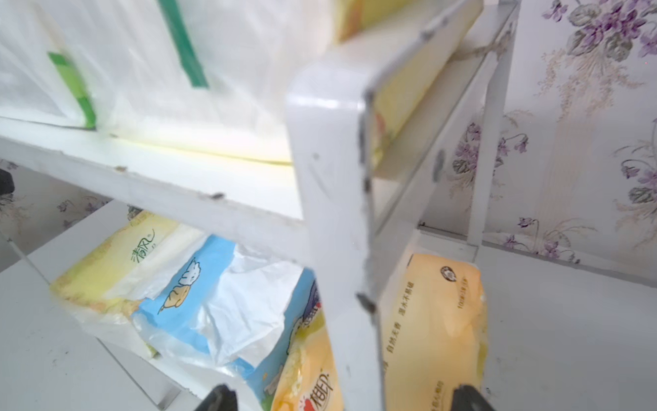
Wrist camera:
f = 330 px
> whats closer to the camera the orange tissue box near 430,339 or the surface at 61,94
The surface at 61,94, it seems.
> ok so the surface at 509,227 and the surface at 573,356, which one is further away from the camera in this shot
The surface at 509,227 lies farther out.
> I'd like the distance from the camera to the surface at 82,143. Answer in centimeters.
I'd estimate 11 centimetres.
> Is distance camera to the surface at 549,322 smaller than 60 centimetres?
Yes.
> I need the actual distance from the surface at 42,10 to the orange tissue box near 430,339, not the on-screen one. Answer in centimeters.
That's roughly 20 centimetres.
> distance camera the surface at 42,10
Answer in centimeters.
Maybe 9 centimetres.
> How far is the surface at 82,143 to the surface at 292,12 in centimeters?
About 9 centimetres, straight-line.
